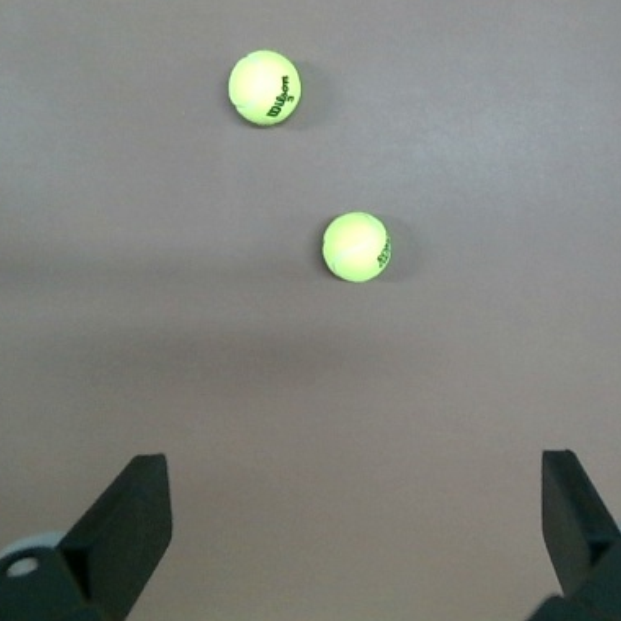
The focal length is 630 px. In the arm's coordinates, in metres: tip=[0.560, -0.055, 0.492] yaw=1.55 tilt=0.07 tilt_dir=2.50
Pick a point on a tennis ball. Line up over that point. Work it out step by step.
Tennis ball: pixel (355, 247)
Spot straight below the gripper: (364, 267)
Gap right in the image ≈ -0.008 m
Gap up in the image ≈ 0.019 m
Image right, in the arm's axes = (cos(yaw), sin(yaw)) = (cos(1.55), sin(1.55)) = (0.021, 1.000)
Image up, in the arm's axes = (-sin(yaw), cos(yaw)) = (-1.000, 0.021)
Move = gap right · image right + gap up · image up = -0.008 · (0.021, 1.000) + 0.019 · (-1.000, 0.021) = (-0.019, -0.008) m
Goal = tip + move = (0.560, -0.055) + (-0.019, -0.008) = (0.541, -0.063) m
Distance to move = √((-0.019)² + (-0.008)²) = 0.021 m
Lined up before moving (within 0.02 m)? 0.021 ≥ 0.02, so no
